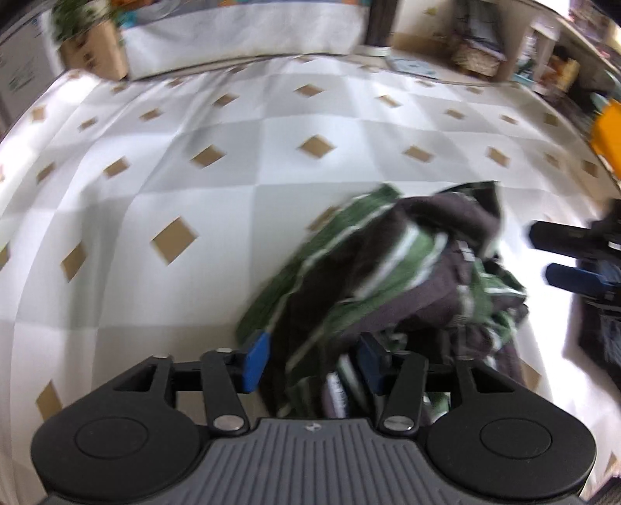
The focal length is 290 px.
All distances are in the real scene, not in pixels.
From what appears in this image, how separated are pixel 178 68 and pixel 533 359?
5.549 ft

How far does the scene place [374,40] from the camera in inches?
46.35

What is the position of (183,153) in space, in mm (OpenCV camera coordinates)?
(-212, -189, 412)

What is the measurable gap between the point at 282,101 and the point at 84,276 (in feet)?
1.440

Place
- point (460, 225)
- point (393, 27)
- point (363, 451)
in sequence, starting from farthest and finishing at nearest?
point (393, 27), point (460, 225), point (363, 451)

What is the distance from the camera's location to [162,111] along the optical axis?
49.5cm

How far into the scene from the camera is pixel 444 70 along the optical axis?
128.6cm

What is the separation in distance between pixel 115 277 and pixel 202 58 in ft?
4.599

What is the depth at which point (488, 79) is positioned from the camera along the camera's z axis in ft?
4.299

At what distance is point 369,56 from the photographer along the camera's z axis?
1.243 meters

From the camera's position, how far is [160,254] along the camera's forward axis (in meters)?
0.271

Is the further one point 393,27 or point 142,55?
point 393,27

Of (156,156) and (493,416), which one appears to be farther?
(156,156)

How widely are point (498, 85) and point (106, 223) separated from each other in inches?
41.86

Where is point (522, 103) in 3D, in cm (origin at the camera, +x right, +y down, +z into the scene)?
(61.9, -49.1, 57.6)

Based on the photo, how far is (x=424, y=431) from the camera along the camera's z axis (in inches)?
2.29

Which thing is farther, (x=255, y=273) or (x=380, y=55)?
(x=380, y=55)

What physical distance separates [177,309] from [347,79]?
1.928 feet

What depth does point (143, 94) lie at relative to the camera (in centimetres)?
53.7

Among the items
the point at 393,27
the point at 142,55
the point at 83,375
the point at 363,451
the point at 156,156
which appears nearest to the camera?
the point at 363,451

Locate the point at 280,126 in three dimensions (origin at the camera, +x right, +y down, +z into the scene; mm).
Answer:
(-53, -238, 438)

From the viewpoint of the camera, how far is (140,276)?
259mm

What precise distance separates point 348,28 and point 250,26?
0.492 meters
